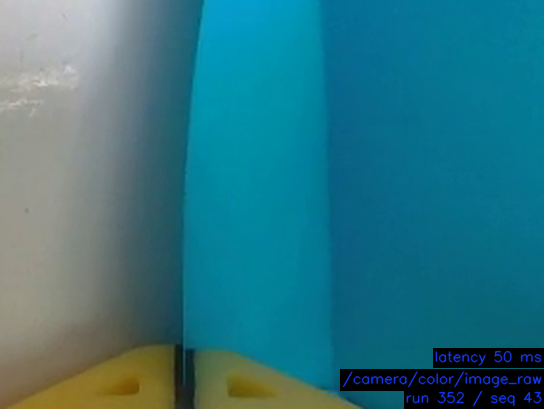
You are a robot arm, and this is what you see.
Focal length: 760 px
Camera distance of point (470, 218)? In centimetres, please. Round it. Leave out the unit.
10

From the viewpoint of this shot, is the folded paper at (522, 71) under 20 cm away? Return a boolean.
true

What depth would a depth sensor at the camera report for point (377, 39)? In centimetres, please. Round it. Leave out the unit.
10

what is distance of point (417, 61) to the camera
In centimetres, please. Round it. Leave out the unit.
10

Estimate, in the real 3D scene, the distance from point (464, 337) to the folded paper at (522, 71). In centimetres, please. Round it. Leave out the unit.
4

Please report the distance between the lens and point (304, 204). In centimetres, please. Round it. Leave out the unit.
11

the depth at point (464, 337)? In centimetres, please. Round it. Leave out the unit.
11

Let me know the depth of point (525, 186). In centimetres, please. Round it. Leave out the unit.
10

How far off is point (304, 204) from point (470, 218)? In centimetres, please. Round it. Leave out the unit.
2

